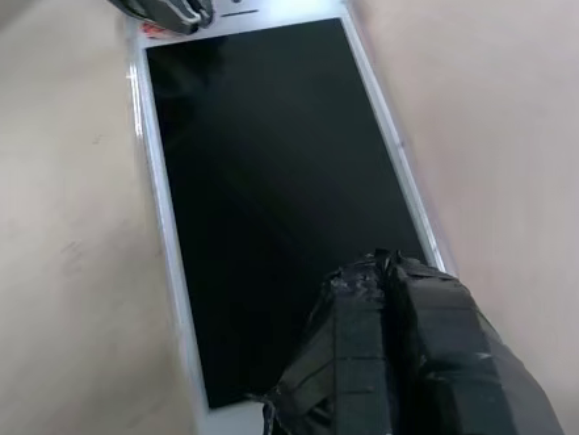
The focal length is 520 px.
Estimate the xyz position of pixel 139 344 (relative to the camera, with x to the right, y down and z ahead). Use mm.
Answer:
(-29, 25, 101)

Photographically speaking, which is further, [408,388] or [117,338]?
[117,338]

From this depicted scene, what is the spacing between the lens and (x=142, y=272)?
0.107 metres

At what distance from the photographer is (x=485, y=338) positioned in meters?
0.070

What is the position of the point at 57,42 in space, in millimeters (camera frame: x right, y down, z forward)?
(-56, -43, 132)

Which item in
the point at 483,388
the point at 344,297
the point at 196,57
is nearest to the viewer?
the point at 483,388

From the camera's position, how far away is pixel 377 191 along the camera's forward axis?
0.364 feet

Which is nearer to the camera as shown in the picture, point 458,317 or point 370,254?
point 458,317

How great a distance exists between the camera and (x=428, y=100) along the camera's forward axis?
0.117 metres

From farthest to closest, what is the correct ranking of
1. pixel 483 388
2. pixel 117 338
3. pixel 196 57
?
pixel 196 57 > pixel 117 338 > pixel 483 388

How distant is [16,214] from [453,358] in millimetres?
97

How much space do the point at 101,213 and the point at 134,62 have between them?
3.8 centimetres

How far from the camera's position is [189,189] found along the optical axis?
0.369 feet

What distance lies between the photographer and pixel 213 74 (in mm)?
123

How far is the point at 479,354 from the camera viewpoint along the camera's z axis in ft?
0.211

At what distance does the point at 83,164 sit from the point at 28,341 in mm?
39

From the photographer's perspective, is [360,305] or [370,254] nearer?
[360,305]

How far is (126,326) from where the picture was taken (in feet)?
0.338

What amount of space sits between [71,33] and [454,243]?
10.4 centimetres

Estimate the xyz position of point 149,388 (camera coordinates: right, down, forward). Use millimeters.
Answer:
(-26, 32, 98)

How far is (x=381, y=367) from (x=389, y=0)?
0.326 ft

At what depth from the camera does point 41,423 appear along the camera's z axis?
99mm
